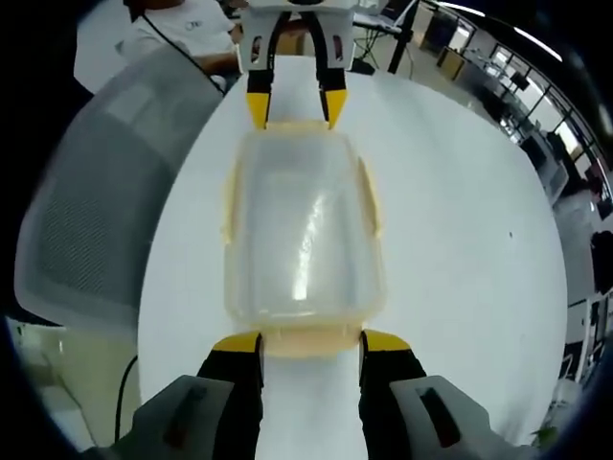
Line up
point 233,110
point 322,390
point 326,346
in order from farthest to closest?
1. point 233,110
2. point 322,390
3. point 326,346

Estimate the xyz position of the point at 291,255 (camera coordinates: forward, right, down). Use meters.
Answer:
(0.190, -0.017, 0.018)

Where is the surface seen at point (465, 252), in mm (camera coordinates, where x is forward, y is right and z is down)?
(232, 225, 24)

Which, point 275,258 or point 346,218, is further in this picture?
point 346,218

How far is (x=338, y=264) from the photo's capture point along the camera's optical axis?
0.189 meters

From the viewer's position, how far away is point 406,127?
31.5 cm

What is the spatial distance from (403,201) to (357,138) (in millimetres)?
123

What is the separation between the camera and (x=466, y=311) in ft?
0.657

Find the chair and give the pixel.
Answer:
(96, 192)

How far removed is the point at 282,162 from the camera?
0.758 ft

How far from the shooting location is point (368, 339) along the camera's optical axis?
9.4cm

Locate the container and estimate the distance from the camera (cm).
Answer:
(305, 230), 20.1 cm

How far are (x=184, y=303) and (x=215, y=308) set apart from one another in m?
0.039

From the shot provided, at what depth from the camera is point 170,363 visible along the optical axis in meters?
0.152

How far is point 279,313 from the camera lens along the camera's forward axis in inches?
6.64

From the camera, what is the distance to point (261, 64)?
126 millimetres

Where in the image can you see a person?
(181, 34)

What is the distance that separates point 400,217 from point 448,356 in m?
0.196

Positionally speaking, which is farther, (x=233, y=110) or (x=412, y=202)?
(x=233, y=110)

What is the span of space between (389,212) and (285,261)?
0.467 ft
